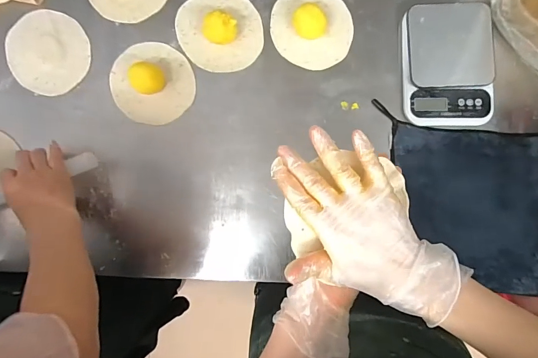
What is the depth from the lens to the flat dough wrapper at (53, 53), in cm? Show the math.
Edges: (47, 9), (47, 96)
Actual span across the line of sight ≈ 14.4 cm
Apparent span = 96 − 9 = 87 px
Focal length ≈ 350 px
Distance = focal length × actual span / apparent span = 350 × 14.4 / 87 = 57.9 cm
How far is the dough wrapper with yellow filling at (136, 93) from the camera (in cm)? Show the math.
Edges: (109, 85), (196, 85)
Actual span across the line of sight ≈ 14.1 cm
Apparent span = 196 − 109 = 87 px
Distance = focal length × actual span / apparent span = 350 × 14.1 / 87 = 56.7 cm
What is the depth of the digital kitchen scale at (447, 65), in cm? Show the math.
Edges: (447, 2), (448, 128)
Actual span across the line of sight ≈ 20.9 cm
Apparent span = √((448 − 447)² + (128 − 2)²) = 126 px
Distance = focal length × actual span / apparent span = 350 × 20.9 / 126 = 58.1 cm
